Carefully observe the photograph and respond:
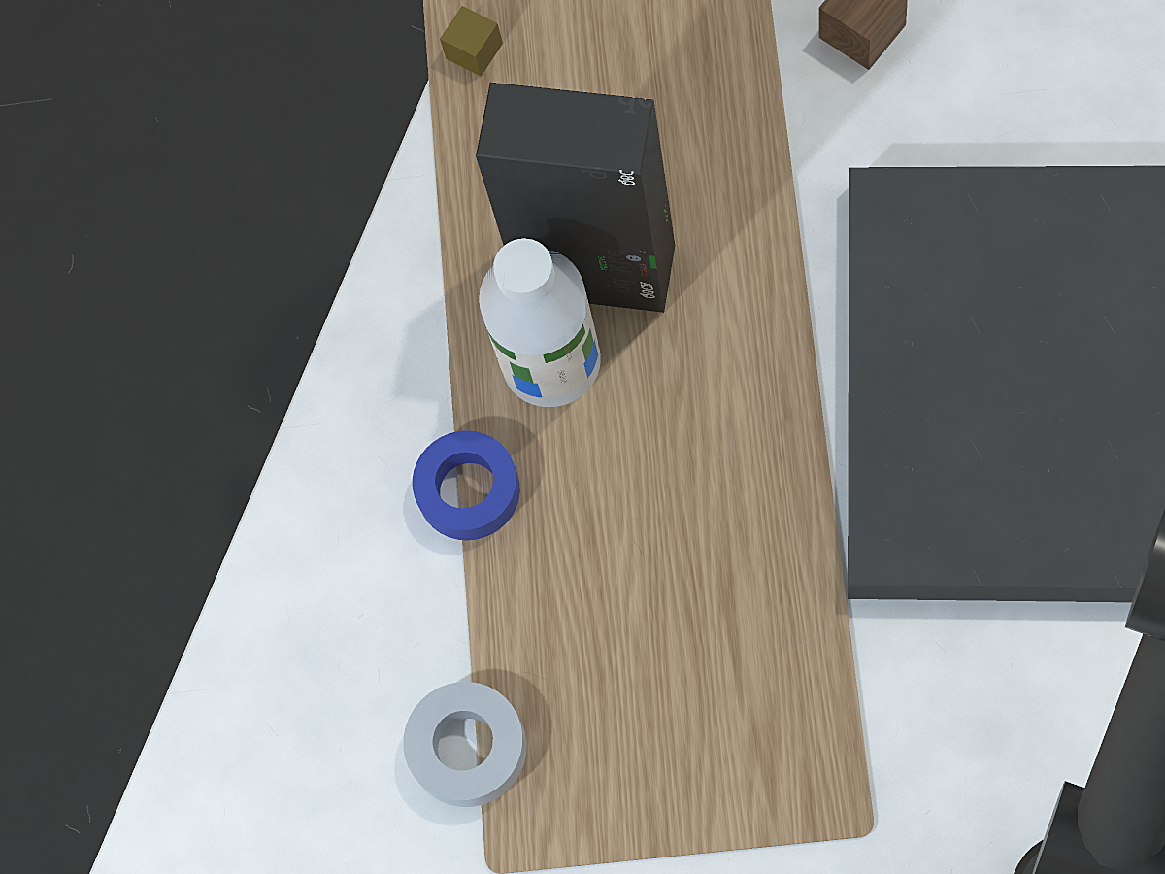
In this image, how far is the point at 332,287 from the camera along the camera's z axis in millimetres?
2197

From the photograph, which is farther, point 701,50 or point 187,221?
point 187,221

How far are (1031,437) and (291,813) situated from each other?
0.44m

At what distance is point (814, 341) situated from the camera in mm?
1361

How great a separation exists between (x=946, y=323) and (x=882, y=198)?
0.08 meters

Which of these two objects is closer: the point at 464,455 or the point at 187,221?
the point at 464,455

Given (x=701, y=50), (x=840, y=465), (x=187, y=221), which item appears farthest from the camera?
(x=187, y=221)

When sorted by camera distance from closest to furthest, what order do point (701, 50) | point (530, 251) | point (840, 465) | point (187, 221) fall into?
point (530, 251) < point (840, 465) < point (701, 50) < point (187, 221)

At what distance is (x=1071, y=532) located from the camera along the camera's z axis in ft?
4.21

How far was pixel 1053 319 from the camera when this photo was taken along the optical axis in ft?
4.34

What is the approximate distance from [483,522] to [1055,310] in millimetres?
330

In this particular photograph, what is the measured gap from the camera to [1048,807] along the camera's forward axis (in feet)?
4.15

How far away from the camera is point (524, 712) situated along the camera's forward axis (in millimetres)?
1305

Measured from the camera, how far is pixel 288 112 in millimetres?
2259

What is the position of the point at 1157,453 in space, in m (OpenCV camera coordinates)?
(0.304, 0.008, 1.293)

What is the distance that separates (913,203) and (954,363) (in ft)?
0.32

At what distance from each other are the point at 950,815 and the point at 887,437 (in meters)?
0.20

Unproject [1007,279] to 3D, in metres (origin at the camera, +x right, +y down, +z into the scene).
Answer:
(0.231, -0.086, 1.333)

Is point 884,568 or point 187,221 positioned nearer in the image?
point 884,568

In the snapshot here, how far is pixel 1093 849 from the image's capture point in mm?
1070

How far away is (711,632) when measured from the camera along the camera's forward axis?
131.0cm

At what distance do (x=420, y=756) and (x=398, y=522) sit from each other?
0.14 m

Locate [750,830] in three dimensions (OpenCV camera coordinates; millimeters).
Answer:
(88, 205, 1273)
